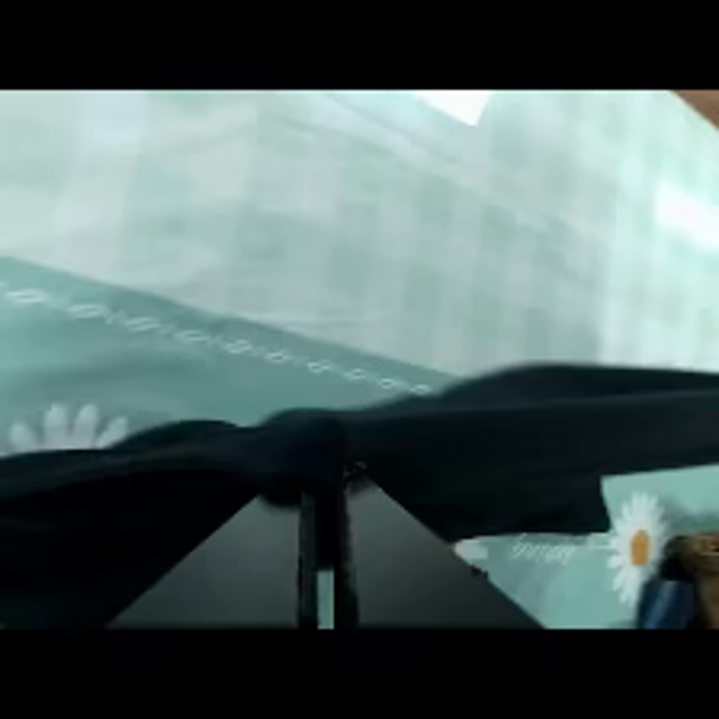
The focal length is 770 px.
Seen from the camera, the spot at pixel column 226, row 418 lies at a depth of 20 inches.
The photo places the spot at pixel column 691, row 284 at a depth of 35 inches.
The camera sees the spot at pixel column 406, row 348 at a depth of 24 inches.
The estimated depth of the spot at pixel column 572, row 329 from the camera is 29 inches.
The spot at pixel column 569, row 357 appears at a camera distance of 29 inches.
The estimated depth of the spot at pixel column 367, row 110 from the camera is 23 inches.
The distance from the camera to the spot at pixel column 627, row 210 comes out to 32 inches.
